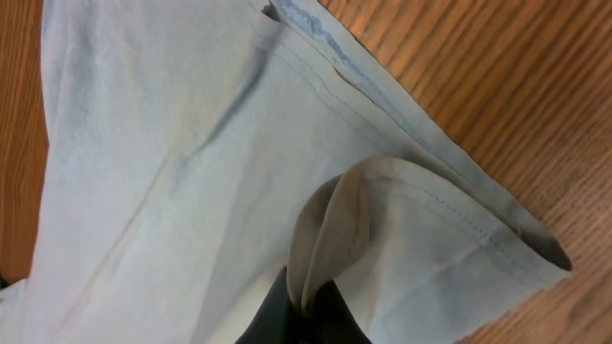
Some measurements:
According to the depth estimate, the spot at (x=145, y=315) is 25.7 cm from the camera.
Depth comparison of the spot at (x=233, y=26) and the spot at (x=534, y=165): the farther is the spot at (x=233, y=26).
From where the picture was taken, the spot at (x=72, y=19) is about 20.9 cm away.
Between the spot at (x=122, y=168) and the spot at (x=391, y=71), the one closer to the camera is the spot at (x=391, y=71).
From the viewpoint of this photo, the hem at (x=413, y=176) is 15.9 cm away.
